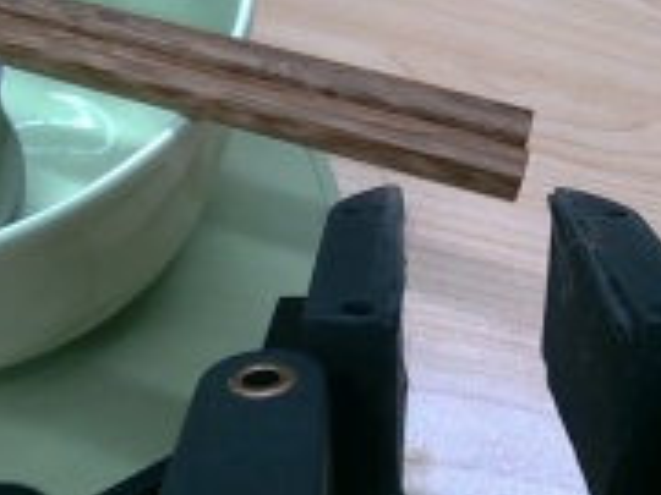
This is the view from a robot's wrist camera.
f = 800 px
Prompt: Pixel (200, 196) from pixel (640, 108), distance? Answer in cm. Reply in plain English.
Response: That's roughly 14.2 centimeters.

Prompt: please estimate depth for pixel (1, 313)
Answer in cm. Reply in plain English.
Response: Estimated at 12.1 centimeters.

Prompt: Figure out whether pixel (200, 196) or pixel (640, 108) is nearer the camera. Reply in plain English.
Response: Pixel (200, 196).

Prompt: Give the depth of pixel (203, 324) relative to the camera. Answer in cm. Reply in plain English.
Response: The depth is 17.5 centimeters.

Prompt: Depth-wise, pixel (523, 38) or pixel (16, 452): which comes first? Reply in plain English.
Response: Pixel (16, 452) is nearer the lens.

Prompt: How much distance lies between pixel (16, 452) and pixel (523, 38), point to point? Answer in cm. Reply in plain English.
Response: Somewhere around 17.8 centimeters.

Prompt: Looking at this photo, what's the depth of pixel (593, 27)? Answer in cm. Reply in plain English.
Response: I'd say 24.5 centimeters.

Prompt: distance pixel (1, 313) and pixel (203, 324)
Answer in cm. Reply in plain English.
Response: About 5.8 centimeters apart.

